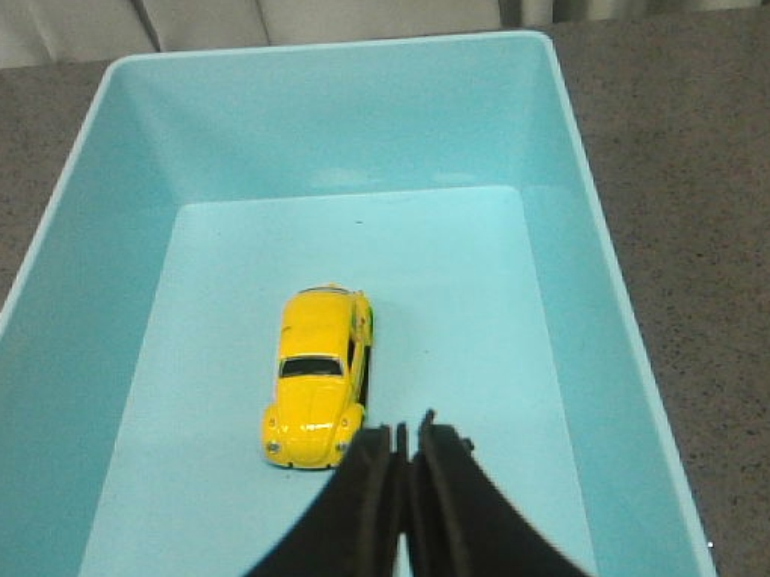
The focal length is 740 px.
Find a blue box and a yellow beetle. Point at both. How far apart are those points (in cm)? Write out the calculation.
Blue box: pixel (101, 494), depth ≈ 34.8 cm
Yellow beetle: pixel (316, 413), depth ≈ 33.9 cm
Difference across the image ≈ 10.8 cm
Depth difference = 34.8 − 33.9 = 0.9 cm
Total distance = √(difference across the image² + depth difference²) = √(10.8² + 0.9²) = 10.8 cm
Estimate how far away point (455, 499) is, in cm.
9.3
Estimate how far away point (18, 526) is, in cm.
28.4
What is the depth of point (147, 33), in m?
0.600
